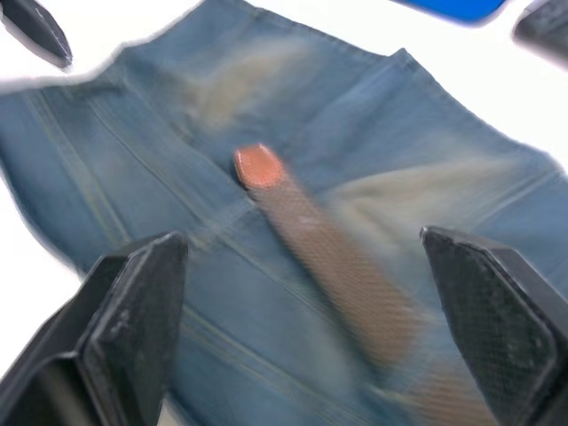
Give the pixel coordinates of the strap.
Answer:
[328,258]

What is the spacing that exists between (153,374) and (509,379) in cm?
7.1

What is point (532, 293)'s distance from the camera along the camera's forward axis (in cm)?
6.2

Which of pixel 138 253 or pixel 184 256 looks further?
pixel 184 256

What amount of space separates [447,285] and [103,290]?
8.1cm

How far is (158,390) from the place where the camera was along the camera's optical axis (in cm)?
7.4

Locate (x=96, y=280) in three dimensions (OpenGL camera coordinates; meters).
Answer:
(-0.036, -0.014, -0.066)

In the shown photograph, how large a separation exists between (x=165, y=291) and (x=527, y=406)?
7.7cm

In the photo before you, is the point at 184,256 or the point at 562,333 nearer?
the point at 562,333

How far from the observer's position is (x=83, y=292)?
63mm

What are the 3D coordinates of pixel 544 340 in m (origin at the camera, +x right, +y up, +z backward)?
(0.044, -0.022, -0.057)

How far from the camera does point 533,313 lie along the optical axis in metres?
0.06

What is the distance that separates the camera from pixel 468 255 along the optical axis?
0.257 ft

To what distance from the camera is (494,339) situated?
0.07m

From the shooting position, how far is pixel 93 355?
2.19 inches

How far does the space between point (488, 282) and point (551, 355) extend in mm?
17

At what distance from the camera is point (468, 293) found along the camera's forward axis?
7.9 centimetres
